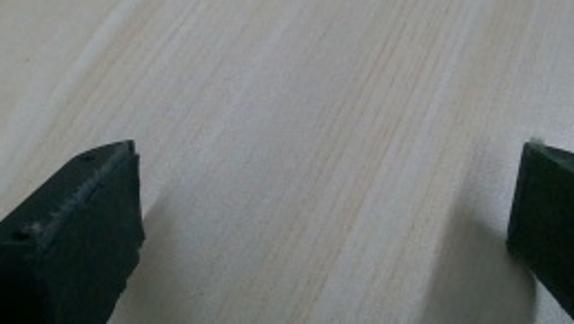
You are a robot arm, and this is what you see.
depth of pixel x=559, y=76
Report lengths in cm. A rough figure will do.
I'd estimate 12 centimeters.
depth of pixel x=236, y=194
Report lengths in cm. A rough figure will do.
I'd estimate 11 centimeters.
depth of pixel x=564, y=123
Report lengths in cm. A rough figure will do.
I'd estimate 12 centimeters.
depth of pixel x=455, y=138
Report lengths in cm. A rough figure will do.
I'd estimate 11 centimeters.
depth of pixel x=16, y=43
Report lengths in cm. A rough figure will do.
I'd estimate 13 centimeters.
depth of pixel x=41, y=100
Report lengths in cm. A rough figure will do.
I'd estimate 12 centimeters.
